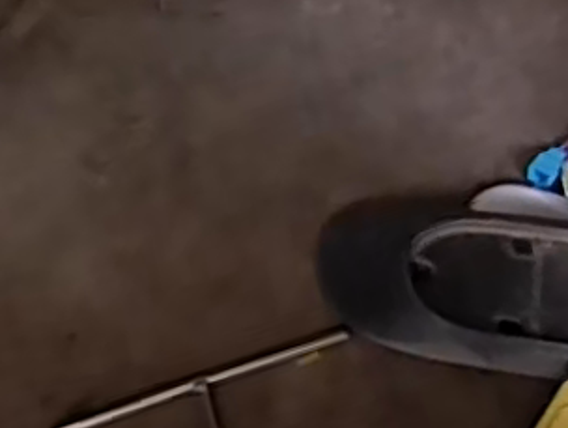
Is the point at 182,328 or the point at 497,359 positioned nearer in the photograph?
the point at 497,359

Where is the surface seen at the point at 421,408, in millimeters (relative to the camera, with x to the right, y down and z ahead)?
(92, 130, 732)

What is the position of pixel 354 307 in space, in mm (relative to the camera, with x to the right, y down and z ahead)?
(49, 64, 753)

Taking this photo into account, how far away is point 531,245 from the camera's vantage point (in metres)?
0.716

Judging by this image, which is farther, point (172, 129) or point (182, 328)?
point (172, 129)

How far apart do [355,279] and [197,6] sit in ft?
0.930

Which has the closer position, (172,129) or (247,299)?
(247,299)

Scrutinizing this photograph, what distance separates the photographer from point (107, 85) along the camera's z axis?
0.903 m

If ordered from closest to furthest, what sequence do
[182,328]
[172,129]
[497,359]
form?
[497,359] → [182,328] → [172,129]

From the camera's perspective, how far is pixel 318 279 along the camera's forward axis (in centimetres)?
77.8

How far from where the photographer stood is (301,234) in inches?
31.24

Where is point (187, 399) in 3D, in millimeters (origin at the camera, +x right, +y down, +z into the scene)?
(-62, 122, 747)

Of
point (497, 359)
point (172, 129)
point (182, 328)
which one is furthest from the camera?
point (172, 129)

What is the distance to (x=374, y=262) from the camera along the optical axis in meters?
0.746

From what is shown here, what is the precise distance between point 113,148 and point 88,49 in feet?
0.411

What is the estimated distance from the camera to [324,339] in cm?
75.9

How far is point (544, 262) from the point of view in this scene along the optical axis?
2.375ft

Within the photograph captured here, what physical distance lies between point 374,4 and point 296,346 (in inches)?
12.43

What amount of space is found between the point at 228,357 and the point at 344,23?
309 millimetres

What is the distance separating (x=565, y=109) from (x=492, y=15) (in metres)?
0.107

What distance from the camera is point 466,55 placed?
882mm

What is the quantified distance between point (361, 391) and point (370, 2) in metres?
0.343

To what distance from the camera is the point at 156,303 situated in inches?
30.94
